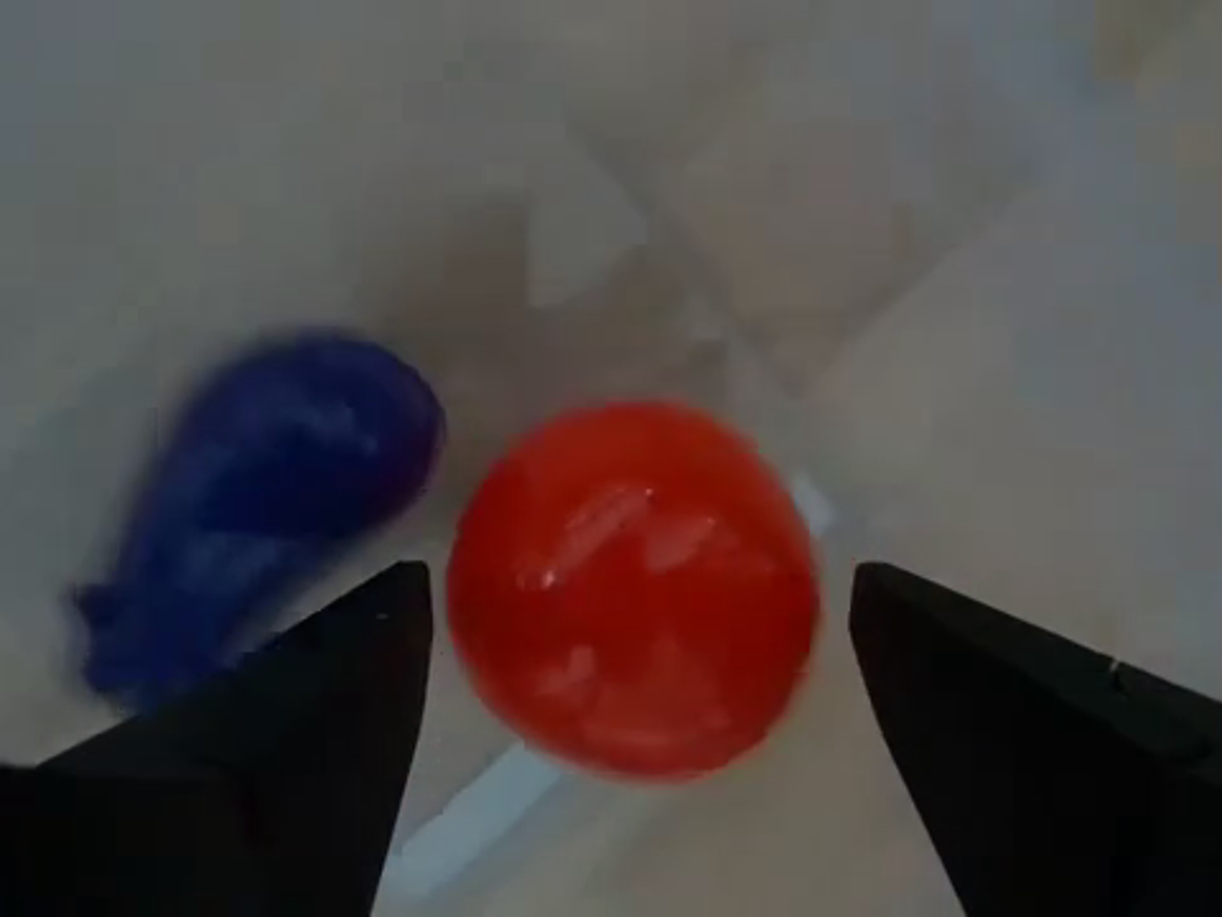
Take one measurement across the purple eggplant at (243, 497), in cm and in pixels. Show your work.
Real size ≈ 6.0 cm
Opposite edges: (85, 638), (400, 360)
Size in pixels = √((400 − 85)² + (638 − 360)²) = 420 px
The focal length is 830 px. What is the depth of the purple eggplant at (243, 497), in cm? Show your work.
Depth = focal length × real size / size in pixels = 830 × 6.0 / 420 = 11.9 cm
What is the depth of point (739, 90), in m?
0.13
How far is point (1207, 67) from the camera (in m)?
0.14
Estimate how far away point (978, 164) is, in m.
0.14
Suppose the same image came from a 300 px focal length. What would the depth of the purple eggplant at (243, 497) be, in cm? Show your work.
Depth = focal length × real size / size in pixels = 300 × 6.0 / 420 = 4.3 cm
